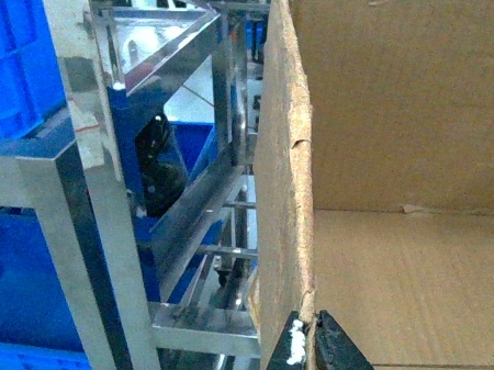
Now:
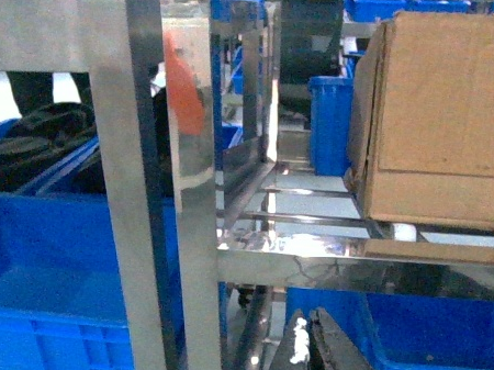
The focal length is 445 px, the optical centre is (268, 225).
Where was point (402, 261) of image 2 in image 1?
hidden
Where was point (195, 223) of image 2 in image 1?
[133, 310]
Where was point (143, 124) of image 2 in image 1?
[83, 241]
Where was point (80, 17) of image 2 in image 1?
[22, 173]
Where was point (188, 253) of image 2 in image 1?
[130, 328]
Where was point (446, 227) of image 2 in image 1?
hidden
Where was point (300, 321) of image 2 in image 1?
on the gripper
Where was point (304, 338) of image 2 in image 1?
on the gripper
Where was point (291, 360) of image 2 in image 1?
on the gripper
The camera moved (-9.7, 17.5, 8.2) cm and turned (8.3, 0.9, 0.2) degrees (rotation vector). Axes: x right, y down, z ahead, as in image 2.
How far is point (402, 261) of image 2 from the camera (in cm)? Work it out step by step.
In image 1: hidden, so can't triangulate
Depth ≈ 39.6 cm
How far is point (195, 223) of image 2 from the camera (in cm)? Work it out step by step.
In image 1: (133, 310)
Lens distortion: small
Without the rotation = (133, 310) rotated by (-8.3, -0.9, -0.2) degrees = (120, 380)
Disparity in y = 380 - 223 = 157 px
Pixels from centre = 380 - 225 = 155 px
Depth = (focal length * move down - pixels from centre * move ahead) / disparity = (445 * 17.5 - 155 * 8.2) / 157 = (7787.5 - 1271) / 157 = 6516.5 / 157 = 41.5 cm
